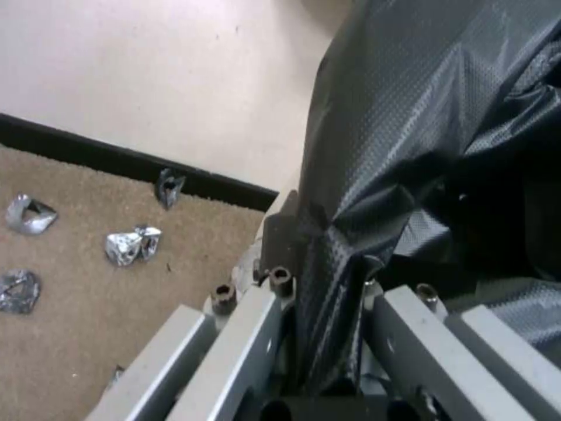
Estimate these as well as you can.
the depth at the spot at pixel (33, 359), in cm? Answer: Around 38.7 centimeters
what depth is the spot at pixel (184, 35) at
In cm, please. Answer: Around 42.0 centimeters
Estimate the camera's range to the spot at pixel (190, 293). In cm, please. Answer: Around 52.2 centimeters
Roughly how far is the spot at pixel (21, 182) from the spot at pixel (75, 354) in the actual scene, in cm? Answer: Around 25.6 centimeters
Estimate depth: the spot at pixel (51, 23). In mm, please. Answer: Around 392 millimeters
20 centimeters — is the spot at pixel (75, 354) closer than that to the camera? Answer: No
